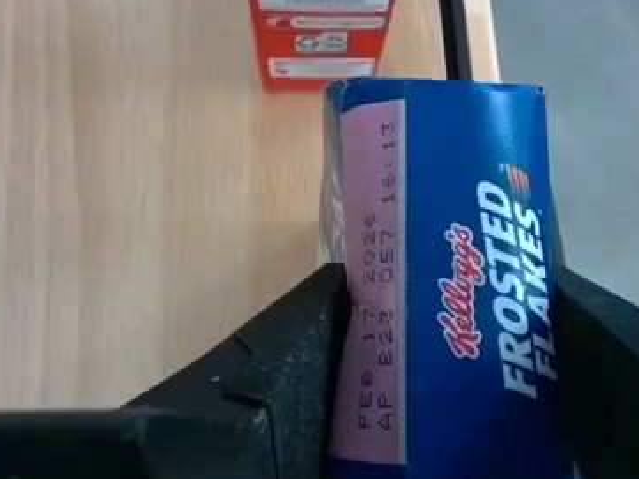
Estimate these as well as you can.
The picture puts the blue box at [448, 297] at a depth of 8.4cm.
Laterally, the blue box at [448, 297] lies away from the gripper tips by 0.4cm to the left.
